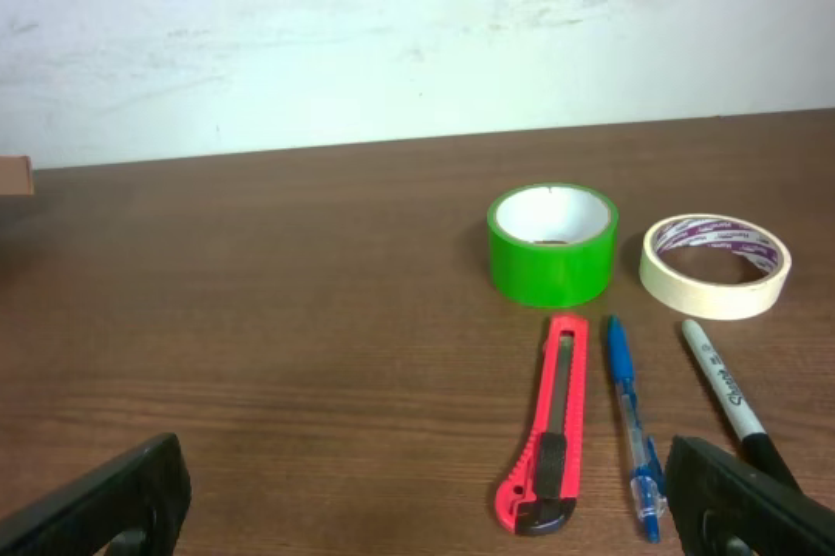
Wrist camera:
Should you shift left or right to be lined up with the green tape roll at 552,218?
Right
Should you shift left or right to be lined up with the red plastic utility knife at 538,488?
Right
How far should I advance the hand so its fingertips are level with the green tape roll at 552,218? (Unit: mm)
309 millimetres
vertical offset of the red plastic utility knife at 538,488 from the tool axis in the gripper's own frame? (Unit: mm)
121 millimetres down
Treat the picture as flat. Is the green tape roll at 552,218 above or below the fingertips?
Above
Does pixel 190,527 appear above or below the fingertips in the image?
Below
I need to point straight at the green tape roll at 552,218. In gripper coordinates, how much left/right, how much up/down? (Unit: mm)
95 millimetres right, then 52 millimetres down
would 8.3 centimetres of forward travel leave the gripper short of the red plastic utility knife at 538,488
Yes
